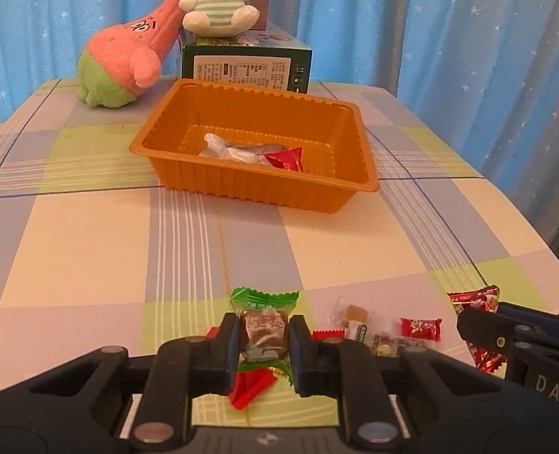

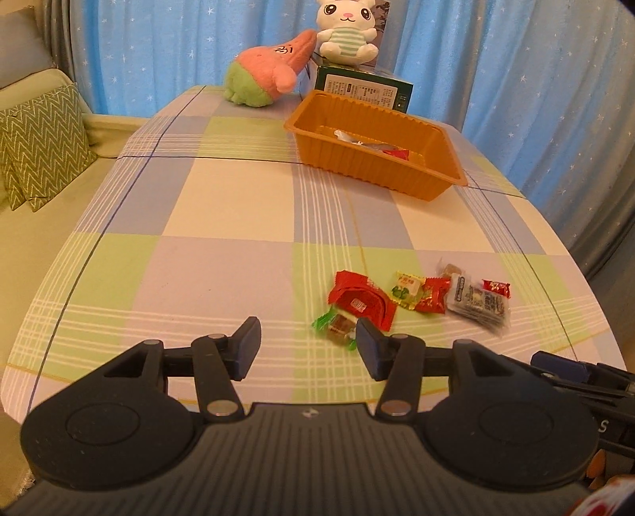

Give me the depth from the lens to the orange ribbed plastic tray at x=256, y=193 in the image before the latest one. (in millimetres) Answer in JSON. {"answer_mm": 432}
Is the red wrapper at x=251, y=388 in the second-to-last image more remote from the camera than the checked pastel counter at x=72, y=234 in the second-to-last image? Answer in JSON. {"answer": false}
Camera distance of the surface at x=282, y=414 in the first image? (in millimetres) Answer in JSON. {"answer_mm": 261}
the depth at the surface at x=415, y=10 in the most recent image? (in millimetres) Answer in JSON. {"answer_mm": 605}
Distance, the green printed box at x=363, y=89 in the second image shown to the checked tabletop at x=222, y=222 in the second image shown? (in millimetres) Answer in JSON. {"answer_mm": 411}
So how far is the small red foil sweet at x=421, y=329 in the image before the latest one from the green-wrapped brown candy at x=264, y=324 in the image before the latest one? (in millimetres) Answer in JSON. {"answer_mm": 226}
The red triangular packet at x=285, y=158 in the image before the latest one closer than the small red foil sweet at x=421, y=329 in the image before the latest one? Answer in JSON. {"answer": false}
